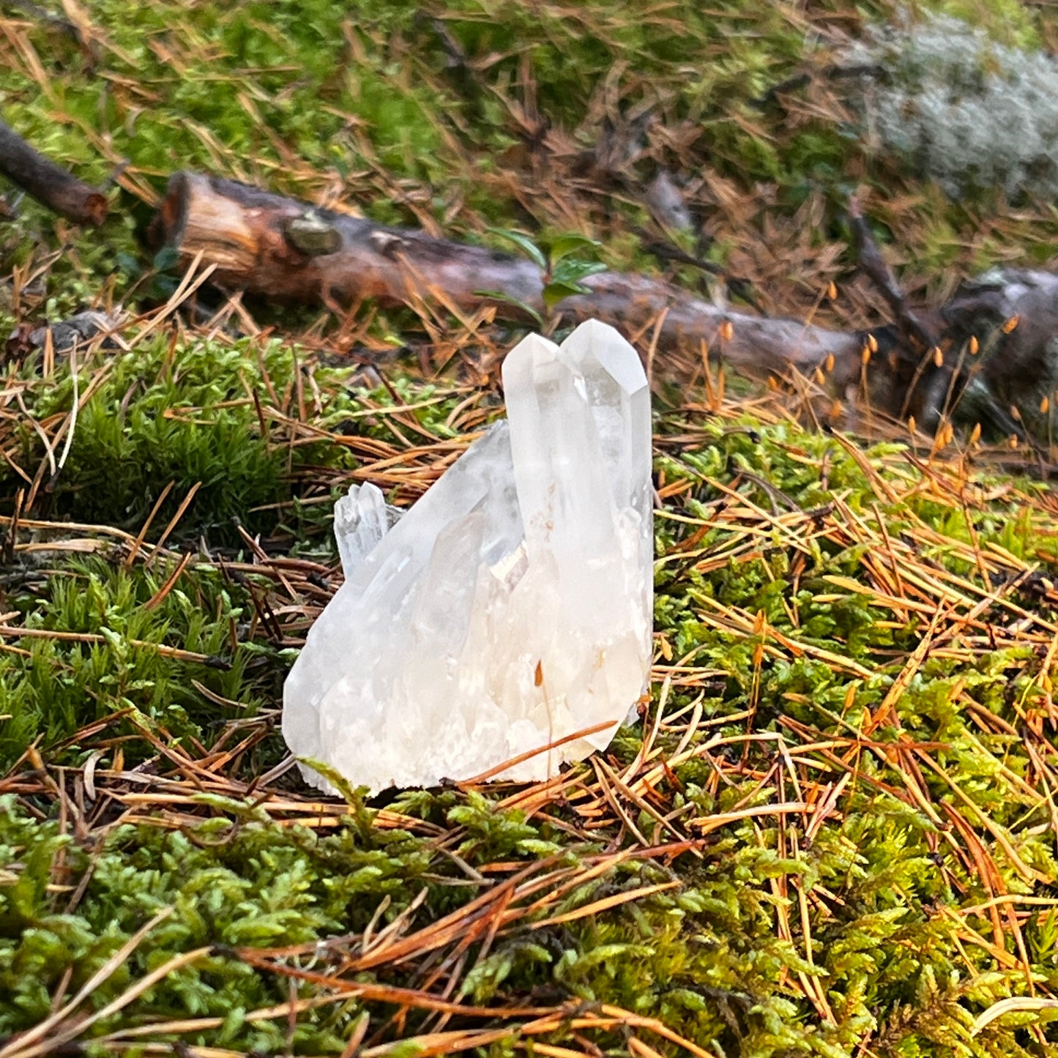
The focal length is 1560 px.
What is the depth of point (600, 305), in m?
0.583
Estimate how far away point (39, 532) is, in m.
0.401
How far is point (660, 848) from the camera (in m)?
0.333
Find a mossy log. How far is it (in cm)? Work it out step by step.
Location: (451, 273)
Edges: (159, 215), (858, 358)
Apparent size = √((858 - 159)² + (358 - 215)²) = 713 px
True size ≈ 25.6 cm
Distance from the camera = focal length · true size / apparent size = 1560 · 25.6 / 713 = 56.0 cm
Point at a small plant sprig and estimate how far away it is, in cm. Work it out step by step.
Location: (553, 268)
Edges: (482, 295), (601, 244)
Apparent size = √((601 - 482)² + (295 - 244)²) = 129 px
True size ≈ 4.4 cm
Distance from the camera = focal length · true size / apparent size = 1560 · 4.4 / 129 = 53.2 cm
